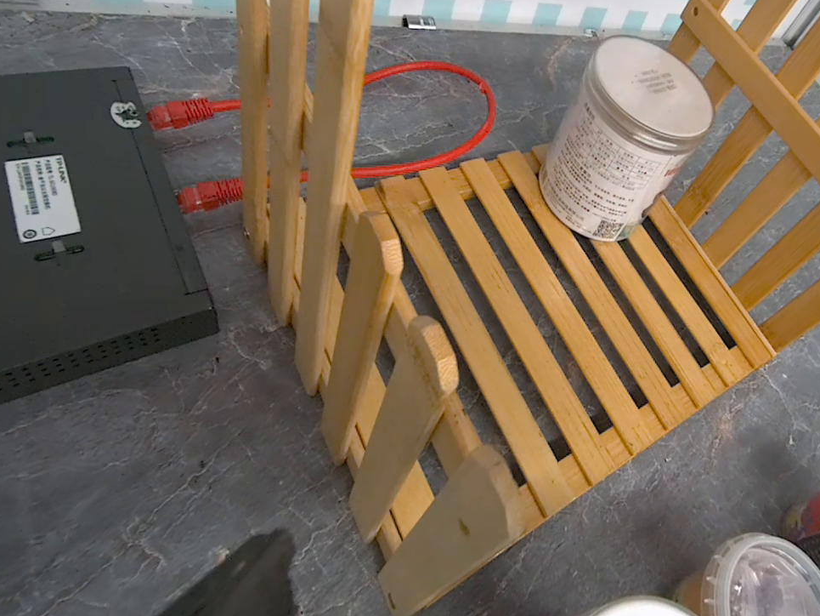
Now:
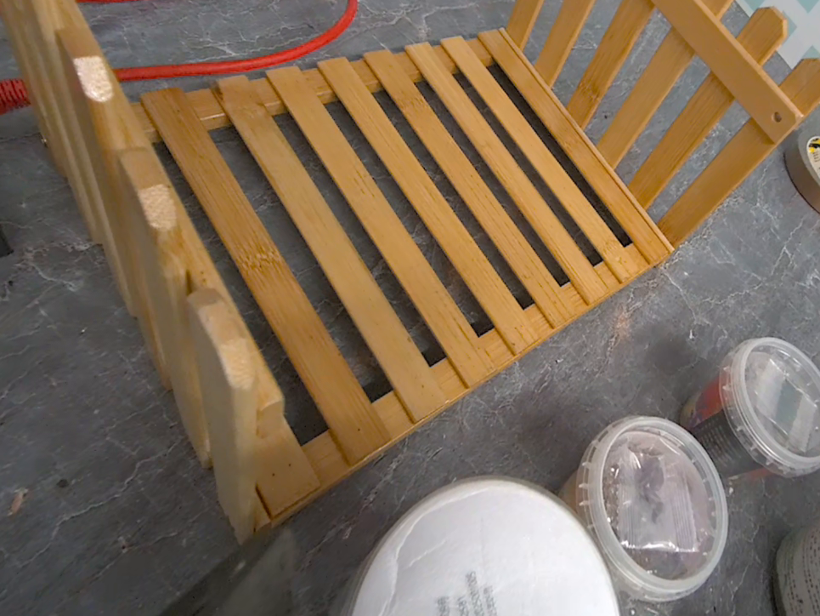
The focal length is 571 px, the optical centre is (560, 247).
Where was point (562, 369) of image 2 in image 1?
[671, 468]
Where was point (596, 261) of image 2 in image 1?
[704, 363]
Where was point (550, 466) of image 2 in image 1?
[661, 567]
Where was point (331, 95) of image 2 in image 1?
[471, 193]
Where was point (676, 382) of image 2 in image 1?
[778, 489]
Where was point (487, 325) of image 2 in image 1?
[606, 422]
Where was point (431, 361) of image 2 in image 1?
[558, 455]
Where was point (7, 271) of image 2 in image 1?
[215, 348]
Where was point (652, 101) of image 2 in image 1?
[763, 213]
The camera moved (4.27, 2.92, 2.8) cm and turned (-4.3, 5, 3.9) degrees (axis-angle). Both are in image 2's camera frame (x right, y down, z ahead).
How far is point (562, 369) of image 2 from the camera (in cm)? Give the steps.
Match in image 1: (671, 468)
Lens distortion: small, but non-square pixels can throw off triangulation
Depth ≈ 33.3 cm
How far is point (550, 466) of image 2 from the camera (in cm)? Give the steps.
Match in image 1: (661, 567)
Lens distortion: small, but non-square pixels can throw off triangulation
Depth ≈ 29.9 cm
